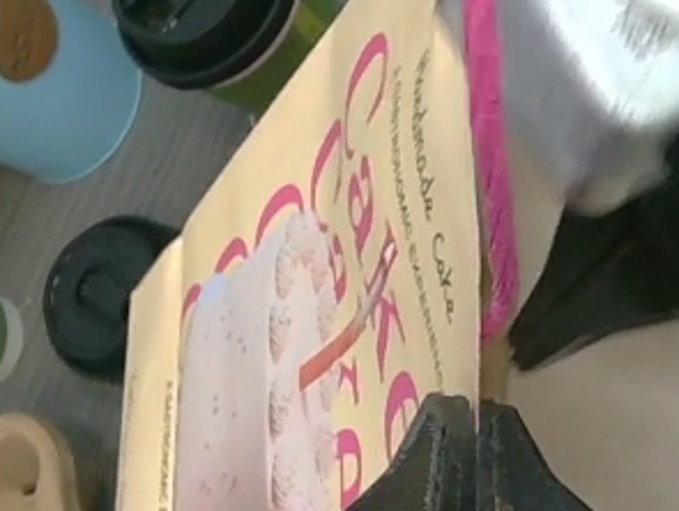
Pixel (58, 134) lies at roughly 53.6cm from the camera.
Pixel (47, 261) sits 57.2cm from the camera.
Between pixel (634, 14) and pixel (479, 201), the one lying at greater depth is pixel (479, 201).
